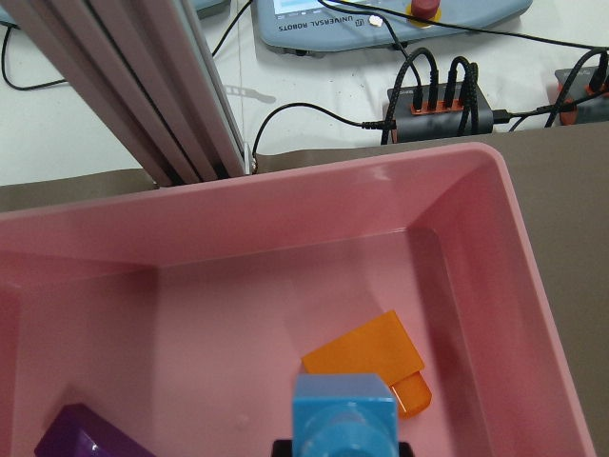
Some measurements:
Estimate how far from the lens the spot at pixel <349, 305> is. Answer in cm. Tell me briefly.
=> From the viewpoint of this photo, the spot at pixel <349, 305> is 29.8 cm away.
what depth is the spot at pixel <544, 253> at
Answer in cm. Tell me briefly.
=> The spot at pixel <544, 253> has a depth from the camera of 30.5 cm.
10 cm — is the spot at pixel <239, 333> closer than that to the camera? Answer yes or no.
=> no
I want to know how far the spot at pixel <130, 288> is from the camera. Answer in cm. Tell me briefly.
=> The spot at pixel <130, 288> lies at roughly 31.0 cm from the camera.
